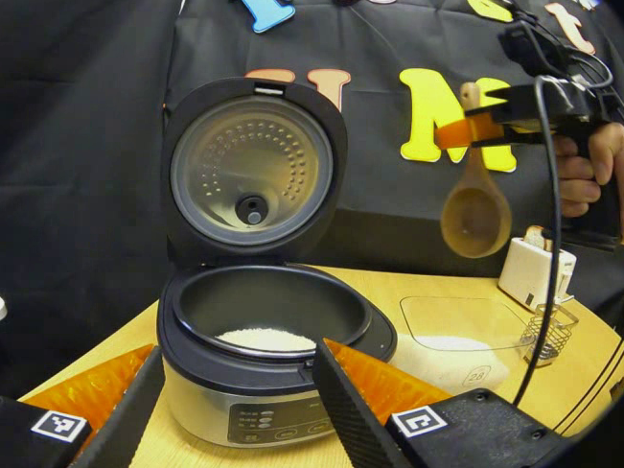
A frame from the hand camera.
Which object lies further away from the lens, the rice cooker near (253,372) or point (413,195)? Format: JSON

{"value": "point (413,195)"}

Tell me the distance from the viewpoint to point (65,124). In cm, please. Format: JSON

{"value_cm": 54.9}

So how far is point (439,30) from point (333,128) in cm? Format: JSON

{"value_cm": 66.0}

